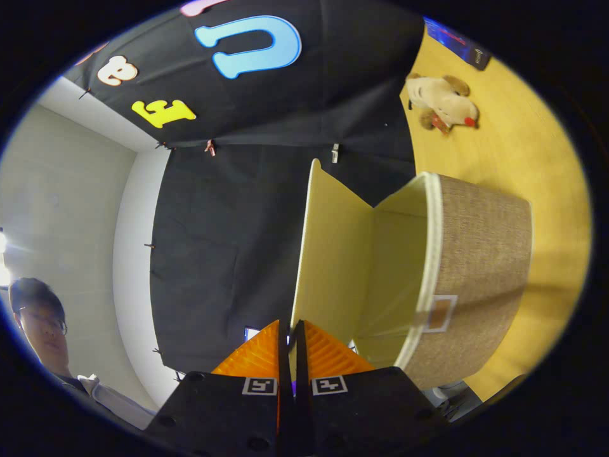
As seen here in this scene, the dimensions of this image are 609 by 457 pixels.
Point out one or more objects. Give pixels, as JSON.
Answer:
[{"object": "yellow wooden table", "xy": [542, 178]}, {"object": "storage box", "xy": [484, 266]}, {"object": "plush dog toy", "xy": [443, 101]}, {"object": "person", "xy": [39, 323]}]

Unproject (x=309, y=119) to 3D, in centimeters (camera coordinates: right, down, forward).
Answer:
(3.4, -61.5, 89.6)

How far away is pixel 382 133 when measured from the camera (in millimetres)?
843

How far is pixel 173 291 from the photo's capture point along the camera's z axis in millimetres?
1090

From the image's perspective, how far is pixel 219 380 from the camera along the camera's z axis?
0.185 ft

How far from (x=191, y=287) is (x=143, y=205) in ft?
3.272

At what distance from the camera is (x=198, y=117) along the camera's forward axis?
0.899 m

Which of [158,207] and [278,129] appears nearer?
[278,129]

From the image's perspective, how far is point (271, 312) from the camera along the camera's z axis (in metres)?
0.956

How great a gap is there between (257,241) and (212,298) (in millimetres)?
468

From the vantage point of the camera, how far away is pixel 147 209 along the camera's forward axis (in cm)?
136.5

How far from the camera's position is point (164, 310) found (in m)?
1.087

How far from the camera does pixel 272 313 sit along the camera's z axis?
0.955 m

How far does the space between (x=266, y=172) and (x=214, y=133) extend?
1.590 ft

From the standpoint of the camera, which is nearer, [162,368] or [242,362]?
[242,362]

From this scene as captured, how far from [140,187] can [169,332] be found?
57.35 inches

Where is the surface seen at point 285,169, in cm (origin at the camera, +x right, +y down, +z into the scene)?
(-9.5, -35.8, 105.0)

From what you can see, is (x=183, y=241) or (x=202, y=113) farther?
(x=183, y=241)
